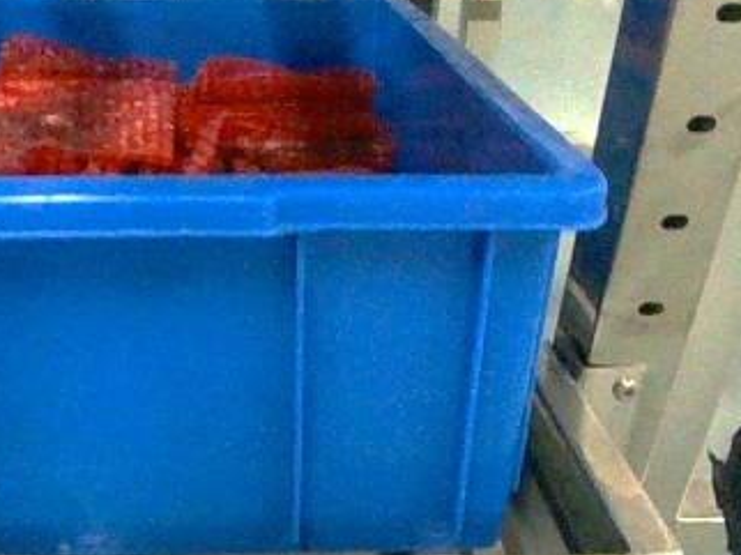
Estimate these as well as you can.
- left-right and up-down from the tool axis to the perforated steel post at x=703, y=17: 16.9 cm to the right and 4.0 cm down.
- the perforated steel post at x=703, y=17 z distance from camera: 38.0 cm.
